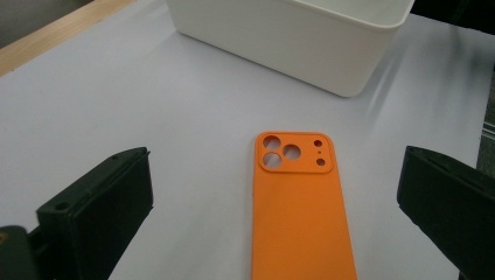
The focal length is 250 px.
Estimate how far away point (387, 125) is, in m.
0.266
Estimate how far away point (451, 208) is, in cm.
7.1
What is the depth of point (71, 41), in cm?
35.0
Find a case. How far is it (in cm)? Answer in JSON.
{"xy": [300, 204], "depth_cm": 21.1}
